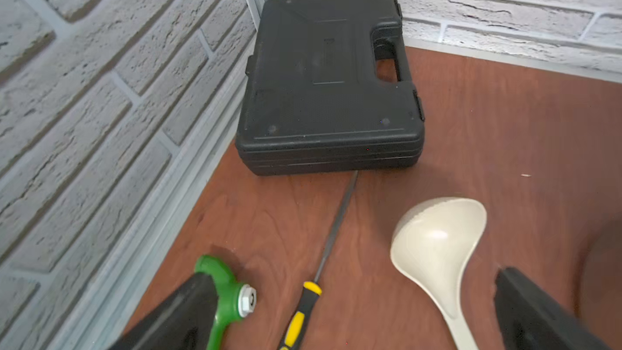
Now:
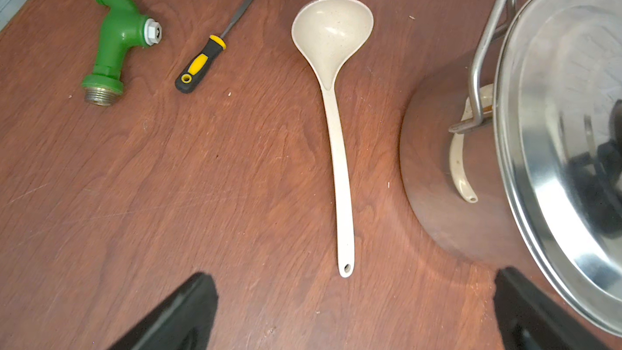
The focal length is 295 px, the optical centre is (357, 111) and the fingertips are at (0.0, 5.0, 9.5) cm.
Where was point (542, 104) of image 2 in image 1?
out of view
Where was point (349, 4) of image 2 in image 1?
[450, 202]
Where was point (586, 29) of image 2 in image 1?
out of view
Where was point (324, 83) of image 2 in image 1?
[447, 308]
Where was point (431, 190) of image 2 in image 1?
out of view
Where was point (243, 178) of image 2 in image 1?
out of view
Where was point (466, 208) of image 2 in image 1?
out of view
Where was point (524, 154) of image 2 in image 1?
out of view
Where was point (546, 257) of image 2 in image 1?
out of view
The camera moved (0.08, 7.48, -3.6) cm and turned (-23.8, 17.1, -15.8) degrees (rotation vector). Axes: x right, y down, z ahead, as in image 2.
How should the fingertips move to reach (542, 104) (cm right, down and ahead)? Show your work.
Same point in image 1: out of view, so can't triangulate
Estimated depth ≈ 20.5 cm
Right of the camera = (x - centre x) · depth / focal length = (542 - 357) · 20.5 / 295 = 12.9 cm
Down from the camera = (y - centre y) · depth / focal length = (104 - 111) · 20.5 / 295 = -0.5 cm
From the fingertips = (right, down, depth) - fingertips = (12.9, -0.5, 20.5) - (0.0, 5.0, 9.5) = (12.9, -5.5, 11.0) cm
Between the fingers? no
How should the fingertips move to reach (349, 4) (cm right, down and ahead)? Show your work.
Same point in image 1: (450, 202)
Lens distortion: small, but non-square pixels can throw off triangulation
Estimated depth ≈ 30.2 cm
Right of the camera ≈ -0.8 cm
Down from the camera ≈ -10.3 cm
From the fingertips = (right, down, depth) - fingertips = (-0.8, -10.3, 30.2) - (0.0, 5.0, 9.5) = (-0.8, -15.3, 20.7) cm
Between the fingers? no
